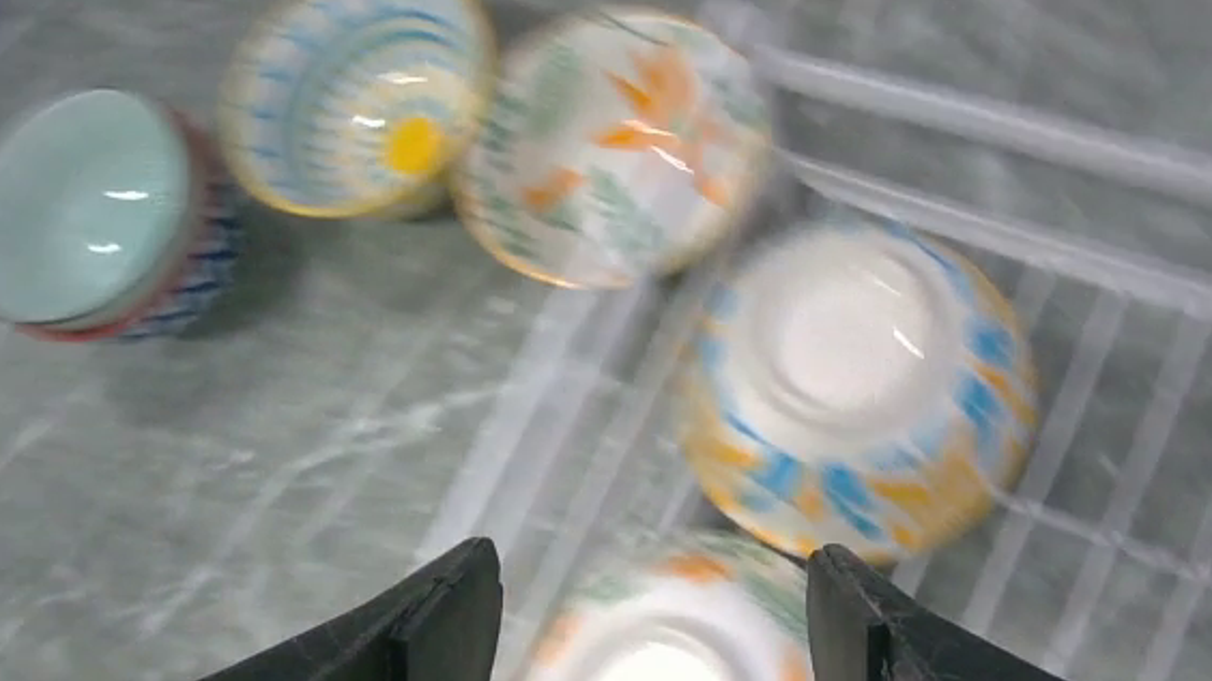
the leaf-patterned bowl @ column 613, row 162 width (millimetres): 114
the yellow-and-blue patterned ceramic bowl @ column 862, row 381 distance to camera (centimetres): 24
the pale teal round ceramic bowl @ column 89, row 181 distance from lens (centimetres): 39
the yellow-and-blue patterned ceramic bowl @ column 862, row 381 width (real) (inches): 4
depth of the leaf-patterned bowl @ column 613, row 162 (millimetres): 374
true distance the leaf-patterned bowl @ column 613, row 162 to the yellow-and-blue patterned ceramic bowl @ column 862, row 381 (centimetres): 19
